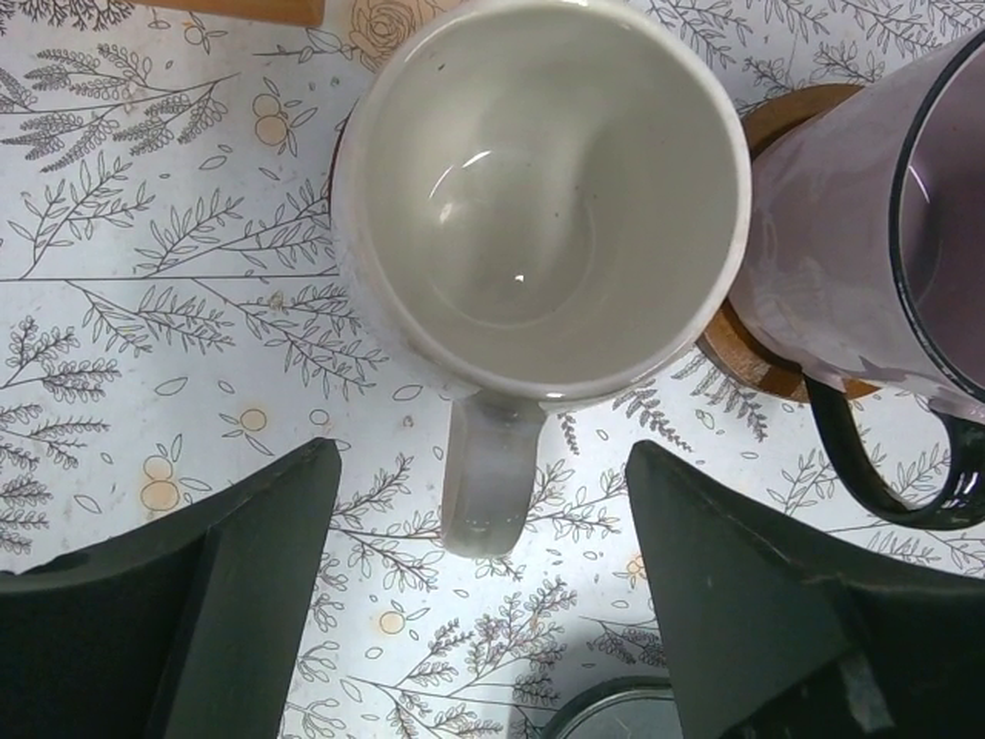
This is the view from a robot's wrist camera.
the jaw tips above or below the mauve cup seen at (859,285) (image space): below
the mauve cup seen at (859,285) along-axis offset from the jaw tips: 18 mm
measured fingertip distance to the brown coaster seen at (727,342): 106 mm
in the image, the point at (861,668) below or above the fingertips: below
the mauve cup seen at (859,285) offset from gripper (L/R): right: 84 mm
